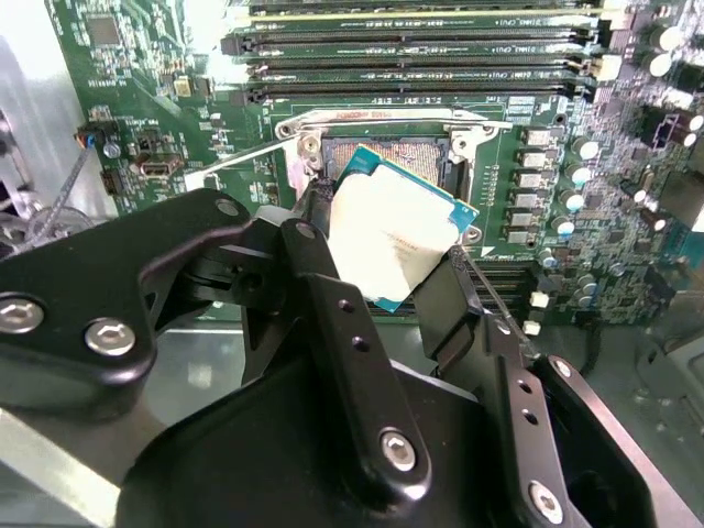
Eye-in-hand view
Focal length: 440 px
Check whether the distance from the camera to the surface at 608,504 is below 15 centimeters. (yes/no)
Yes

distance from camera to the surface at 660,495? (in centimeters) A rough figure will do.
8 centimeters from the camera.

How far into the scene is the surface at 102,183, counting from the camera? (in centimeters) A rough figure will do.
It's about 22 centimeters away.

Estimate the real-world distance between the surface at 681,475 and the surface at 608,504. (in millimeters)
I'd say 135 millimeters.

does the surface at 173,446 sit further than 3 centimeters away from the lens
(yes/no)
Yes

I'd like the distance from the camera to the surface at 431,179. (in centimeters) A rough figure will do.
I'd say 21 centimeters.

